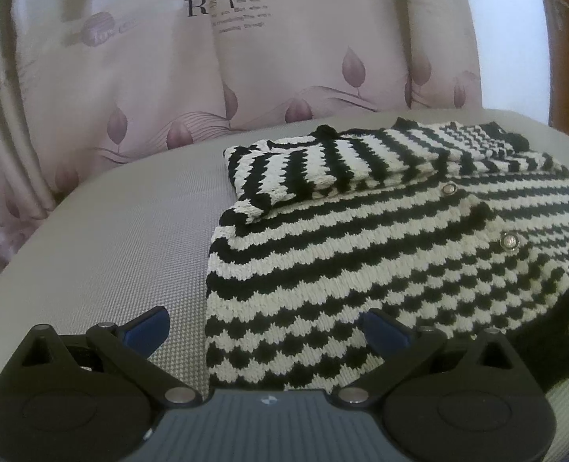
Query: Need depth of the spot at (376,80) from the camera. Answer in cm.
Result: 57.1 centimeters.
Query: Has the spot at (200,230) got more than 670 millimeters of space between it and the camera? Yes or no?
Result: No.
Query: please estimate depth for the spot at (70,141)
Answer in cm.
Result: 48.4 centimeters.
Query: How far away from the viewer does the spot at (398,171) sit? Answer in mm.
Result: 285 millimeters.
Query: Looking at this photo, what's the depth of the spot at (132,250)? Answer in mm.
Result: 276 millimeters.
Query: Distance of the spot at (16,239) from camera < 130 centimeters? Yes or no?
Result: Yes.
